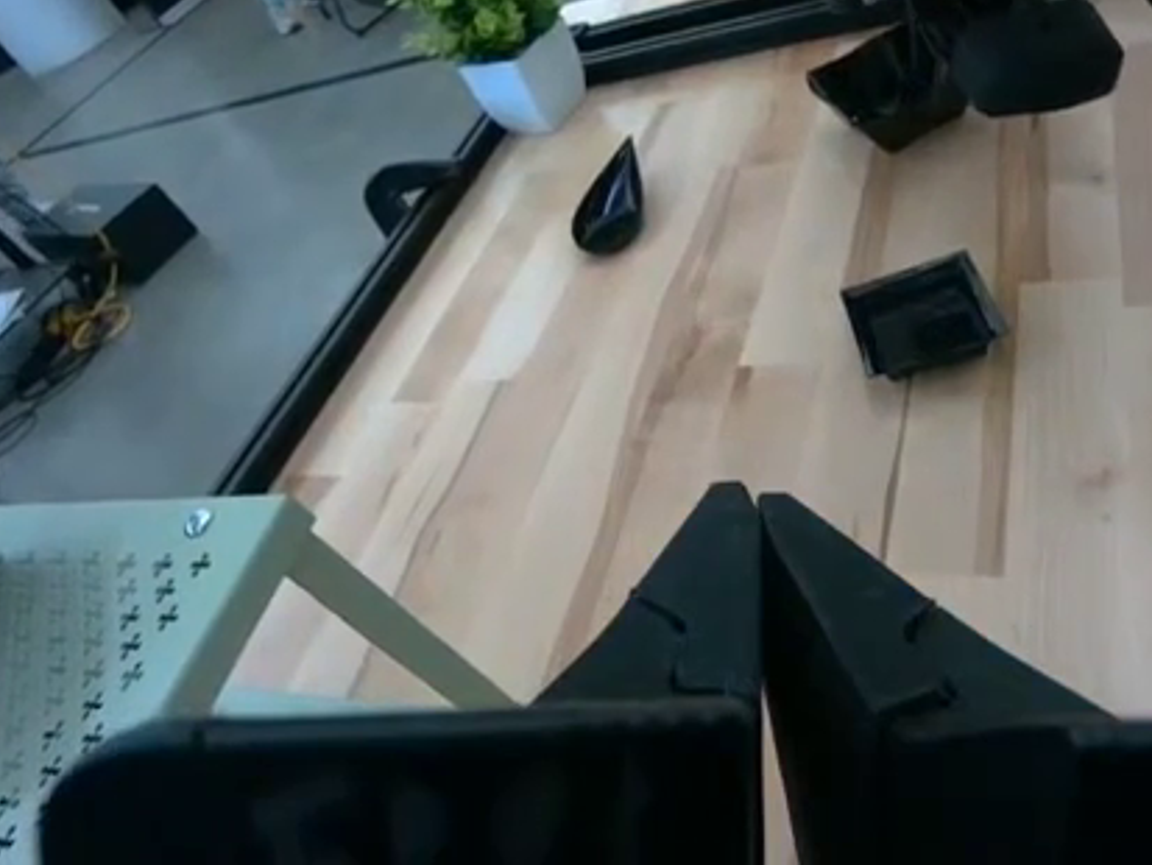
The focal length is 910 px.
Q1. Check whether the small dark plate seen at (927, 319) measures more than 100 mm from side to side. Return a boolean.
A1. False

